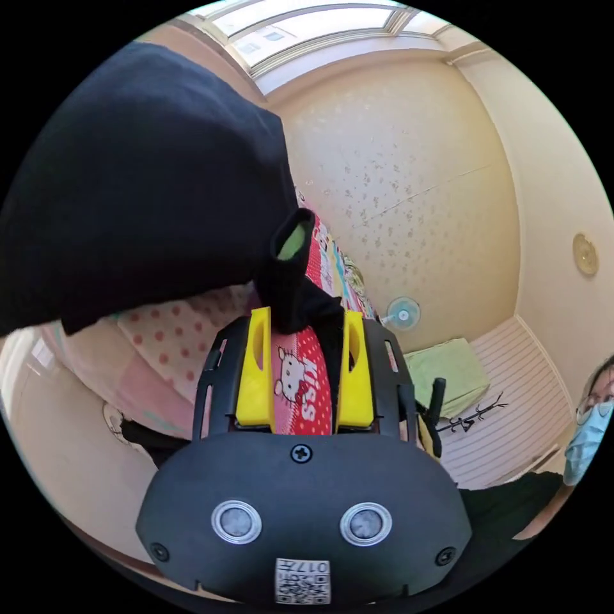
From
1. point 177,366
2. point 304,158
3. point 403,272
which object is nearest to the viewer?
point 177,366

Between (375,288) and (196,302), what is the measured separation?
78.14 inches

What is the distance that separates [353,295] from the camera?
1.30 meters

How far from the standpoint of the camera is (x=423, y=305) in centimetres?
204.5

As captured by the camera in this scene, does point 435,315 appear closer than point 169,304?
No

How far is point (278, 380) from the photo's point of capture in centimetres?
24.4

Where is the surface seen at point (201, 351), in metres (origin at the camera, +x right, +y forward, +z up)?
(-0.116, 0.169, -0.041)

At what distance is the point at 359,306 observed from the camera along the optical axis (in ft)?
4.25

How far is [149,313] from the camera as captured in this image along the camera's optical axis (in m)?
0.13

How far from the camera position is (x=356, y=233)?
1.62 meters

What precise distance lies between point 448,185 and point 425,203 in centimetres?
35.6

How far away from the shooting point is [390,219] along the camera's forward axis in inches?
59.10

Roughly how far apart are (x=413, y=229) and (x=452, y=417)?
245.9cm

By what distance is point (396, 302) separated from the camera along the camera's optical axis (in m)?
1.82

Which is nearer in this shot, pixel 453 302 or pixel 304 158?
pixel 304 158

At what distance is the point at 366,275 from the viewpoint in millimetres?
1871

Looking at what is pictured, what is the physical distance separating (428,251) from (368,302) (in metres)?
0.90

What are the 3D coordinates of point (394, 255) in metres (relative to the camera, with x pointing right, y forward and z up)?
(0.868, 1.713, 0.603)

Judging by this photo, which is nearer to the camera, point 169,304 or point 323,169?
point 169,304

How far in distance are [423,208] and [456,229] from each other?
1.612 feet

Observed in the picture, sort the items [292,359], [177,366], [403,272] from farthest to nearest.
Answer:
[403,272] → [292,359] → [177,366]

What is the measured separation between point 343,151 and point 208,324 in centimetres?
177.2

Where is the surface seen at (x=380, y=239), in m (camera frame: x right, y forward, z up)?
(0.693, 1.631, 0.732)
